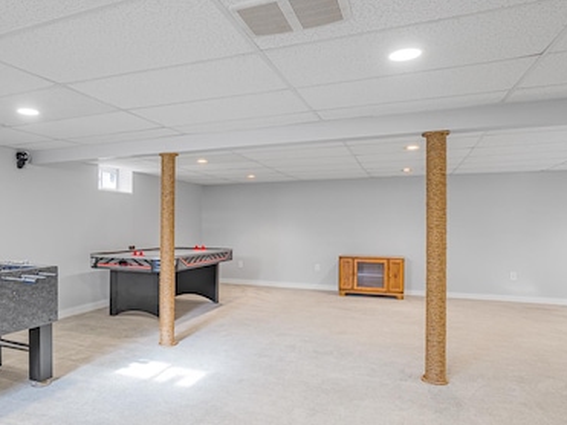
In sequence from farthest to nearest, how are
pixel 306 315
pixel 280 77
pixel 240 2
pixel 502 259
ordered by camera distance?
pixel 502 259 > pixel 306 315 > pixel 280 77 > pixel 240 2

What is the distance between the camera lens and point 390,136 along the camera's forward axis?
4.17 meters

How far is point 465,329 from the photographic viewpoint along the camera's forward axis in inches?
235

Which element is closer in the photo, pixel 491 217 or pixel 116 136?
pixel 116 136

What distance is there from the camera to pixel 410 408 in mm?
3245

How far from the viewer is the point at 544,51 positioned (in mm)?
2705

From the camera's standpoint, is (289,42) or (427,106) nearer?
(289,42)

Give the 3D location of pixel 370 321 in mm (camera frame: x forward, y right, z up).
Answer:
(6226, 1161, -1554)

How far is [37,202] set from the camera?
17.4ft

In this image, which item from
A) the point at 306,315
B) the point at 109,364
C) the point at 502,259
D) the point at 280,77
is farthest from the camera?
the point at 502,259

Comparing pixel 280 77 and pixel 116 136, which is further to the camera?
pixel 116 136

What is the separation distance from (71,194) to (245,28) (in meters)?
4.77

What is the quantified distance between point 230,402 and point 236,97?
231cm

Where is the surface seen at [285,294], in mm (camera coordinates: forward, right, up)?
(8373, -32, -1613)

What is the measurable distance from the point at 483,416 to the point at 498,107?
2.36 m

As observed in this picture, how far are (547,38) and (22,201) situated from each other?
5411mm

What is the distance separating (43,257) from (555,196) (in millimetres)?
8363

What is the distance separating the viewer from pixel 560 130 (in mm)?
4849

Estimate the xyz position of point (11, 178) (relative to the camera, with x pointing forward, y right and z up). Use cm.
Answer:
(492, -346, 44)

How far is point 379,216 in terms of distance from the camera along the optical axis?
29.4ft

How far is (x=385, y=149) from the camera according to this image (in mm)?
5714

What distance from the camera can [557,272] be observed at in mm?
8202

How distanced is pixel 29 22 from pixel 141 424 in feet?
8.01
